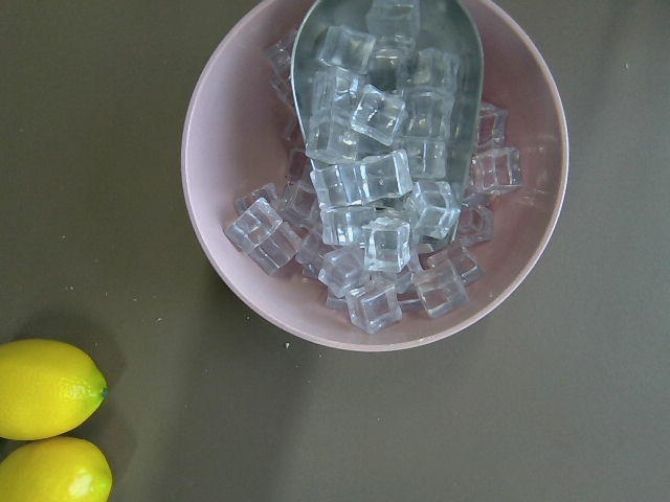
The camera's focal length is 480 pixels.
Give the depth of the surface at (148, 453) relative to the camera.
36.3 centimeters
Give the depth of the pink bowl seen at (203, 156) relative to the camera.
27.0 centimeters
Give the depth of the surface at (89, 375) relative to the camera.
33.3 centimeters
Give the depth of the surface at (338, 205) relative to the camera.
26.2 centimeters
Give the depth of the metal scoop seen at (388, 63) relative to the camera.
25.9 centimeters
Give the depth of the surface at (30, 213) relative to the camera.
36.9 centimeters
